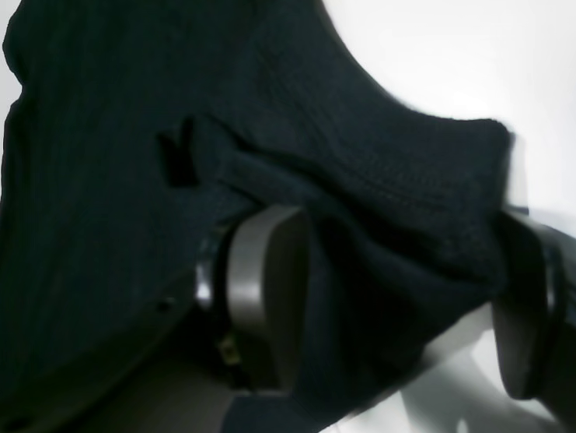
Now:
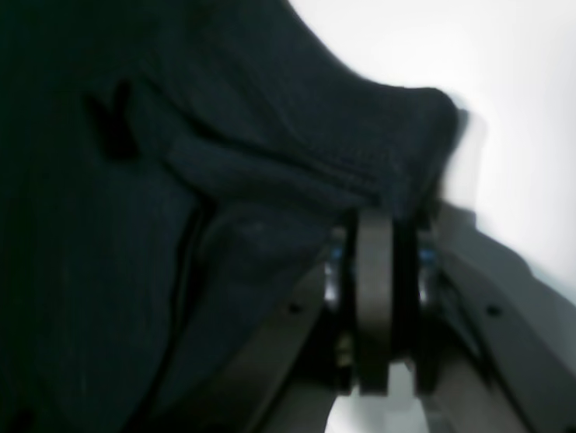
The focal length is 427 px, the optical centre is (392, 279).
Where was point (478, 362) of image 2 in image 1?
on the gripper
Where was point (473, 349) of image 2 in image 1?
on the gripper
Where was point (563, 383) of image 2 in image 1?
on the gripper
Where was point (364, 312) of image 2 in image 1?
on the gripper
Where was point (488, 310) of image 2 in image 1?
on the gripper
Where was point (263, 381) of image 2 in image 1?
on the gripper
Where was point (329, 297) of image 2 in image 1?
on the gripper
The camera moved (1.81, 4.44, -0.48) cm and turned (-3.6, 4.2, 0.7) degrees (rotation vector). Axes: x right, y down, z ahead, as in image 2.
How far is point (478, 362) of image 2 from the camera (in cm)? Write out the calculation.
In image 1: it moves with the camera, so can't triangulate
Depth by eye ≈ 7.4 cm
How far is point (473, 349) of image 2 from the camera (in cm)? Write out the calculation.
In image 1: it moves with the camera, so can't triangulate
Depth by eye ≈ 7.6 cm
